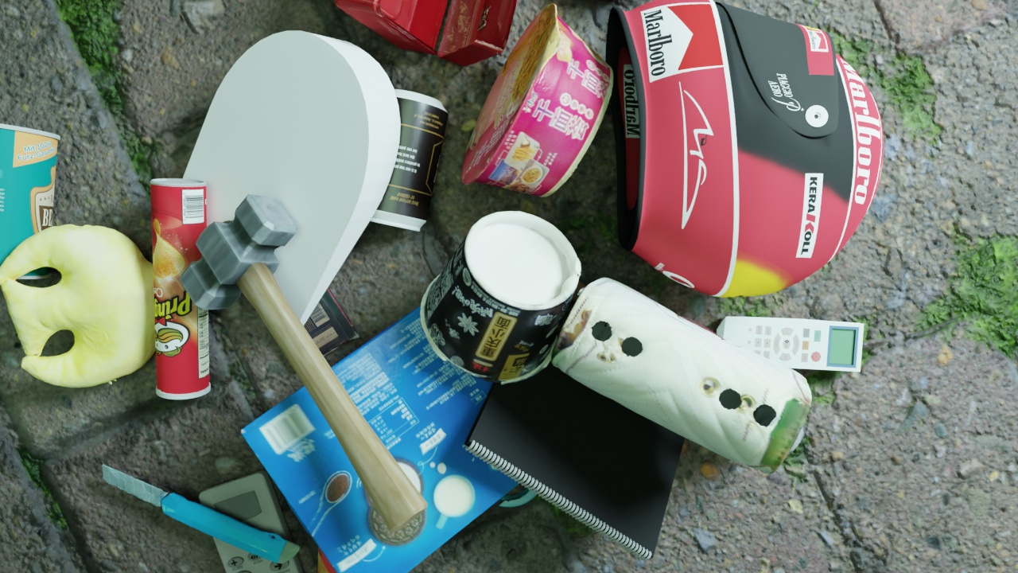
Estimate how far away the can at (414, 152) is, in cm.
72.4
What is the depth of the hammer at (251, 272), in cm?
64.7
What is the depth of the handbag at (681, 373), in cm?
62.2
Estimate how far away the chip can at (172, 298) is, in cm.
72.8
